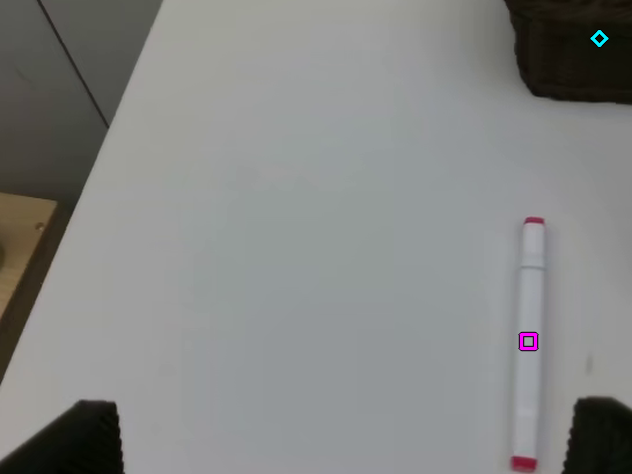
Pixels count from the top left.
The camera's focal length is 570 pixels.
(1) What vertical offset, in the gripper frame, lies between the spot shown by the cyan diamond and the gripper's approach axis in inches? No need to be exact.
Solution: up by 2
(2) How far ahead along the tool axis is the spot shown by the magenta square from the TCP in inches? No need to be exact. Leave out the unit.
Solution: 8
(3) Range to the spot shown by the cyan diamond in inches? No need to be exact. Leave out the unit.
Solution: 16
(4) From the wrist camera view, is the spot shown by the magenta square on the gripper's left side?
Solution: no
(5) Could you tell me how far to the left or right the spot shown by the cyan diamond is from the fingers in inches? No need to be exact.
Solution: right by 8
